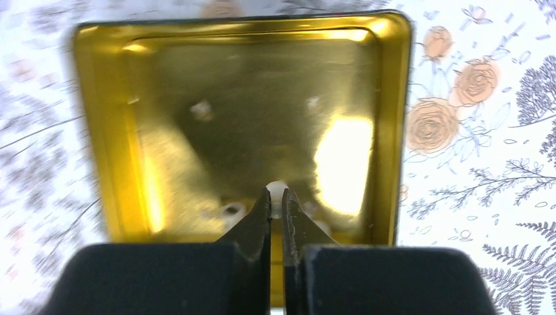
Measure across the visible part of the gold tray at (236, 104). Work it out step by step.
Actual span ~ 20.7 cm
Edges: (89, 127), (401, 127)
Span in the image = 401 - 89 = 312 px
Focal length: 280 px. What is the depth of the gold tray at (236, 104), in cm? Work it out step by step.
Depth = focal length * actual span / span in the image = 280 * 20.7 / 312 = 18.6 cm
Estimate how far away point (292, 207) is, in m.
0.11
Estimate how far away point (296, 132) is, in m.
0.20
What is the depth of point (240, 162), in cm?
20.3
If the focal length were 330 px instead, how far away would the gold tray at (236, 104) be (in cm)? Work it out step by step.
Depth = focal length * actual span / span in the image = 330 * 20.7 / 312 = 21.9 cm
